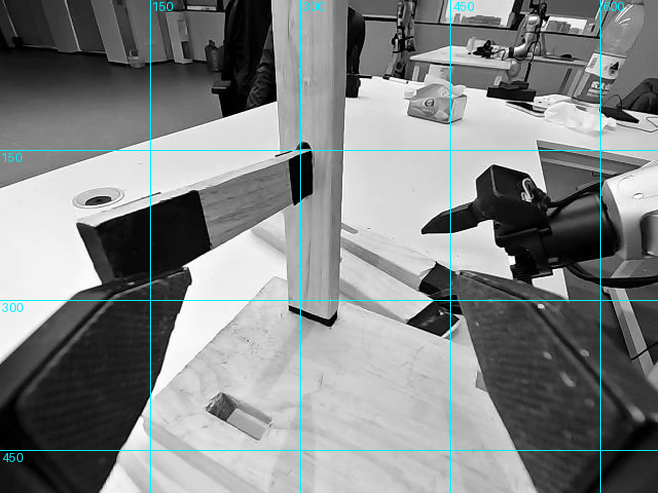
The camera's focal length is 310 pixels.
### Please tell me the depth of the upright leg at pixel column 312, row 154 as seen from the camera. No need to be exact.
approximately 7 in

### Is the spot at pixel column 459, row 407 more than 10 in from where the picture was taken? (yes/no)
no

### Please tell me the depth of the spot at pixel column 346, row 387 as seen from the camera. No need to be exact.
approximately 7 in

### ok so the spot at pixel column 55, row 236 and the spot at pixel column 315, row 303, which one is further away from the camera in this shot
the spot at pixel column 55, row 236

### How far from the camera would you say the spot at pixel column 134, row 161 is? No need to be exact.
approximately 20 in

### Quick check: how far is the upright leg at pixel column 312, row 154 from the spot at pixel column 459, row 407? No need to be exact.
approximately 7 in

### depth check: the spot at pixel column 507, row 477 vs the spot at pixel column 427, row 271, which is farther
the spot at pixel column 427, row 271

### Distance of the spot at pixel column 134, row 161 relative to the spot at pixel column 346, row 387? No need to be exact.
approximately 20 in

